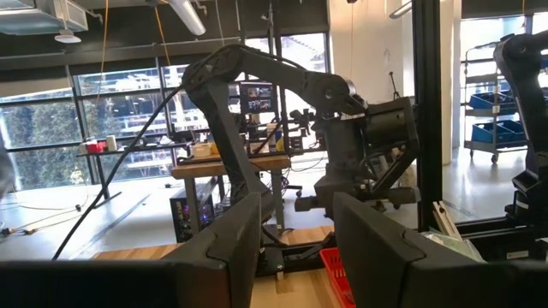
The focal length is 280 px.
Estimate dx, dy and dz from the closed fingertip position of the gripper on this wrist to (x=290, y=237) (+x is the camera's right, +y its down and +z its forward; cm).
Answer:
(2.6, 17.7, 56.1)

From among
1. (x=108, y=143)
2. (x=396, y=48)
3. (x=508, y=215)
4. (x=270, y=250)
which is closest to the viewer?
(x=270, y=250)

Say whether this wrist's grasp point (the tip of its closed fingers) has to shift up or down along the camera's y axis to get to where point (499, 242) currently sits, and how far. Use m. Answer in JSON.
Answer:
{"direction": "down", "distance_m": 0.155}

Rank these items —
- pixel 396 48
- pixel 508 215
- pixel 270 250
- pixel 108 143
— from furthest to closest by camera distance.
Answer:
pixel 396 48, pixel 108 143, pixel 508 215, pixel 270 250

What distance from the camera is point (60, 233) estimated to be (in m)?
2.972

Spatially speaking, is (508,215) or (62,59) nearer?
(508,215)

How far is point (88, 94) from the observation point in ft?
13.679

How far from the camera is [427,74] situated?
495 millimetres

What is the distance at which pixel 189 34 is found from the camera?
408.0 cm

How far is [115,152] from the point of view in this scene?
3670 mm

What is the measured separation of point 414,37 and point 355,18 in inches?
159.97

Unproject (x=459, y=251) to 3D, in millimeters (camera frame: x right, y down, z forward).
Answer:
(268, 138, 401)

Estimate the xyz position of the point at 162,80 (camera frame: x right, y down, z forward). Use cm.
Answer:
(-169.2, -113.0, 411.7)

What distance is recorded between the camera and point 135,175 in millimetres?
4136

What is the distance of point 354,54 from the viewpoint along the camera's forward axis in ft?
13.370

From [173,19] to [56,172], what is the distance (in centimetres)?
296.2

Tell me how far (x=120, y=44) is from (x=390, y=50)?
398.7 cm

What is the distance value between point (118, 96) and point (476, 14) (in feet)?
18.357

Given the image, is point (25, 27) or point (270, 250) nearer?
point (270, 250)

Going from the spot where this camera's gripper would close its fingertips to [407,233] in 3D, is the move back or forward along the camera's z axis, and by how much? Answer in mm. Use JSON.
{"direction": "back", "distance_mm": 38}

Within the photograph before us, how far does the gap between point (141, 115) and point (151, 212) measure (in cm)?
164.6

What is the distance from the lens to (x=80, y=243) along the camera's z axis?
2.681 meters

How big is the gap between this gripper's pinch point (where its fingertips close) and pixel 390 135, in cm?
32.7

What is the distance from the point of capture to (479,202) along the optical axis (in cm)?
264.3

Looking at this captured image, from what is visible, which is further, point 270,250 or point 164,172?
point 164,172

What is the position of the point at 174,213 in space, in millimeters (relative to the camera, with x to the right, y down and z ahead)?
(-844, 474, 2300)

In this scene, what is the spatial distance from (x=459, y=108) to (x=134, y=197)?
4989 mm
